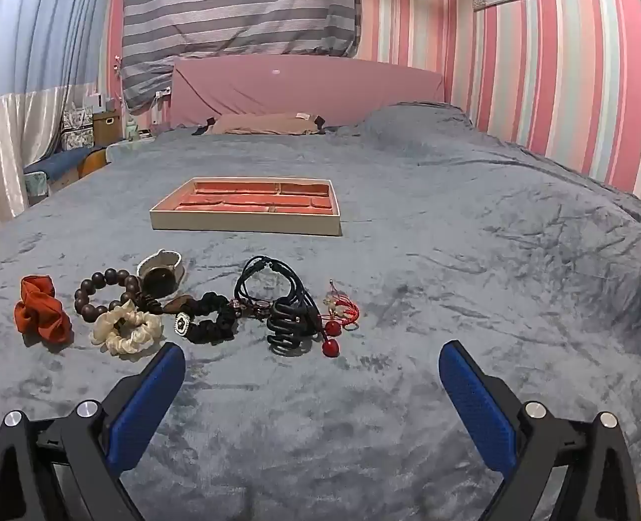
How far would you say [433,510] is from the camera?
0.487 ft

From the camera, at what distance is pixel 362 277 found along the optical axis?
1.317ft

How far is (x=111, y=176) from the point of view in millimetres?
813

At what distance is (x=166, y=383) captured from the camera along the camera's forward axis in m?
0.088

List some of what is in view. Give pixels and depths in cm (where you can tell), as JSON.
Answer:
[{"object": "red cherry charm", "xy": [331, 345], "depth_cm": 27.8}, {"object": "cream scrunchie", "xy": [127, 329]}, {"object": "jewelry tray", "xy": [245, 226], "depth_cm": 48.9}, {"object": "black coil tie", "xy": [288, 333]}, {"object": "watch", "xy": [161, 270], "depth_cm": 33.0}, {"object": "black scrunchie", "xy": [210, 323], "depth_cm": 27.6}]

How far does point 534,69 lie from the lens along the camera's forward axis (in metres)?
1.023

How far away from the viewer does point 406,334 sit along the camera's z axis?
1.026 feet

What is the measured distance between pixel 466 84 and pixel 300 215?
1915mm

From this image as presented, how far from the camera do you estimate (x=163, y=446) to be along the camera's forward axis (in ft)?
0.562

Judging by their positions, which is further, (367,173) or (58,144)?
(58,144)

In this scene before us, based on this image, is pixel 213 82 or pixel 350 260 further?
pixel 213 82

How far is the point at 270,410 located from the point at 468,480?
0.542ft

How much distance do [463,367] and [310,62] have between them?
2.230 meters

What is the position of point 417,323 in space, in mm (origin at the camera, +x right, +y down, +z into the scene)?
(110, 71, 330)

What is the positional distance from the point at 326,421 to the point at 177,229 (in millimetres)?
409

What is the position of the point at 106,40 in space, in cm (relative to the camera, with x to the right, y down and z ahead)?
(-169.5, -177.9, 153.5)

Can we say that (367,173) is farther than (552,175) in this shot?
Yes

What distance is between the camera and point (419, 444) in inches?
7.82
